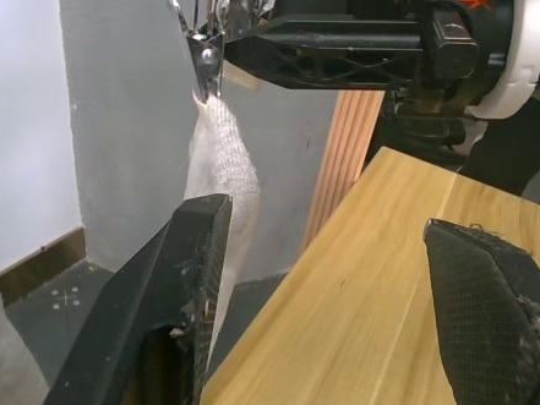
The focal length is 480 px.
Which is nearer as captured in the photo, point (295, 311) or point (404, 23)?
point (404, 23)

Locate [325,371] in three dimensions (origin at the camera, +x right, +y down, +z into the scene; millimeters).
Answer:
(36, 109, 310)

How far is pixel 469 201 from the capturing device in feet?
1.636

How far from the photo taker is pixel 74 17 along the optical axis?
800 millimetres

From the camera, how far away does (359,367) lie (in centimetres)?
31.3

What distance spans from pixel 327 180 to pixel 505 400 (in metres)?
0.666

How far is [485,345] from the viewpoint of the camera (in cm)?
7.3

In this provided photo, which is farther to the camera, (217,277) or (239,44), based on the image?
(239,44)

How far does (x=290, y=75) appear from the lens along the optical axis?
6.19 inches

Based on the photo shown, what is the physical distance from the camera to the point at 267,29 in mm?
155

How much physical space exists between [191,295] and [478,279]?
4.7 centimetres

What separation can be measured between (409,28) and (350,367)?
0.230 meters

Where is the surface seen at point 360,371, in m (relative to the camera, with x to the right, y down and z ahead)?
(0.059, 0.110, 0.311)

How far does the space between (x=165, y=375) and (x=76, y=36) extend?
870mm

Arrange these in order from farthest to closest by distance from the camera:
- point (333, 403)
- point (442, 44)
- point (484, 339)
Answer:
1. point (333, 403)
2. point (442, 44)
3. point (484, 339)

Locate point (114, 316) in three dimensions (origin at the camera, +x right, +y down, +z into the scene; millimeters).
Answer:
(-20, 15, 65)

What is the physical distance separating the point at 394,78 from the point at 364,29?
1.9cm

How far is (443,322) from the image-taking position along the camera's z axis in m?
0.090

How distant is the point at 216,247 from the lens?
0.260 ft

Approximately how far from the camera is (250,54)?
15.7cm

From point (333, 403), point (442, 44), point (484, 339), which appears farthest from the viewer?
point (333, 403)

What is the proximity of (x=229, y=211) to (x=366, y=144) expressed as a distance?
0.594m

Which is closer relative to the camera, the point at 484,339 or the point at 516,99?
the point at 484,339
